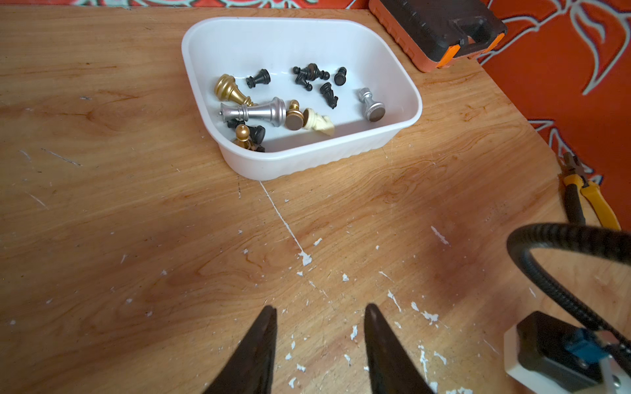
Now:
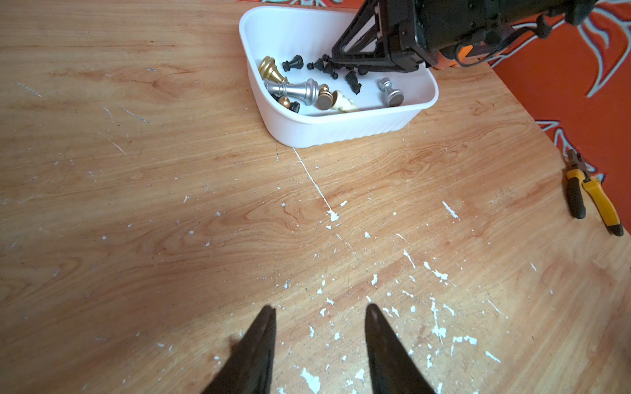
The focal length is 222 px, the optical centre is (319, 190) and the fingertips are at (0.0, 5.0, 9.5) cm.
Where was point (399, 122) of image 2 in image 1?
[380, 141]
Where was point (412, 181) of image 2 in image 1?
[397, 205]
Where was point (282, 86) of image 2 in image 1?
[242, 109]
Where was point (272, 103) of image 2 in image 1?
[222, 142]
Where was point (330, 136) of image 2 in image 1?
[299, 166]
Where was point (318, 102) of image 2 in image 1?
[287, 123]
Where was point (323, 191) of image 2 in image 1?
[293, 229]
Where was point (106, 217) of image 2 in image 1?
[18, 294]
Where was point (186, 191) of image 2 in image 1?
[124, 248]
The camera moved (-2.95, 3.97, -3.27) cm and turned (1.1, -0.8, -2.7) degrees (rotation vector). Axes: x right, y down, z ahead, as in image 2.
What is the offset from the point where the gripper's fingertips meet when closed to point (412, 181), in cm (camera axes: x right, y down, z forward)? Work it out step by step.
Match in image 1: (397, 205)
Lens distortion: small
Corrected for the turn = (397, 205) rotated by (-1.1, 0.8, 2.7) degrees = (400, 213)
Shift in y = 213 - 181 = 32 px
Pixels from centre = 213 - 190 = 23 px
Depth = (focal length * move down - pixels from centre * move ahead) / shift = (222 * 3.97 - 23 * (-3.27)) / 32 = (881.34 - (-75.21)) / 32 = 956.55 / 32 = 29.9 cm
Right of the camera: about 12.7 cm
Down from the camera: about -1.2 cm
Offset = (right, down, depth) - fingertips = (12.7, -1.2, 29.9) - (0.0, 5.0, 9.5) = (12.7, -6.2, 20.4) cm
Would closing now pinch that exact spot? no
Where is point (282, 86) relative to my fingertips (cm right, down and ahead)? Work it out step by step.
Match in image 1: (242, 109)
Lens distortion: small
Corrected for the turn = (242, 109) rotated by (-1.1, 0.8, 2.7) degrees = (250, 111)
Shift in x = 250 - 282 = -32 px
Pixels from centre = 250 - 319 = -69 px
Depth = (focal length * move right - pixels from centre * move ahead) / shift = (222 * (-2.95) - (-69) * (-3.27)) / (-32) = (-654.9 - 225.63) / (-32) = -880.53 / (-32) = 27.5 cm
Right of the camera: about -4.6 cm
Down from the camera: about -12.1 cm
Offset = (right, down, depth) - fingertips = (-4.6, -12.1, 27.5) - (0.0, 5.0, 9.5) = (-4.6, -17.1, 18.0) cm
Would closing now pinch that exact spot? no
